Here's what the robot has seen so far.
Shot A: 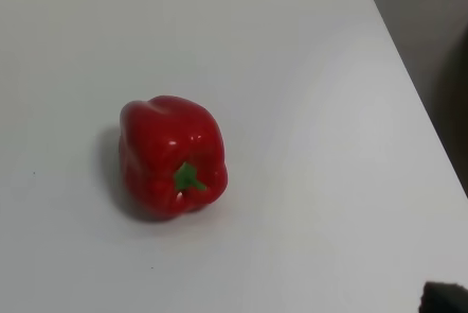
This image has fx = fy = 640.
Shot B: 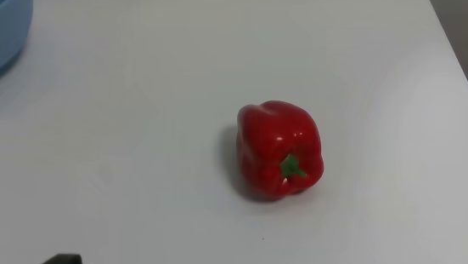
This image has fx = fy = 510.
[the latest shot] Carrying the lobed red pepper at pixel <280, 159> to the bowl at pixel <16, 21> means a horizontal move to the left in the frame.
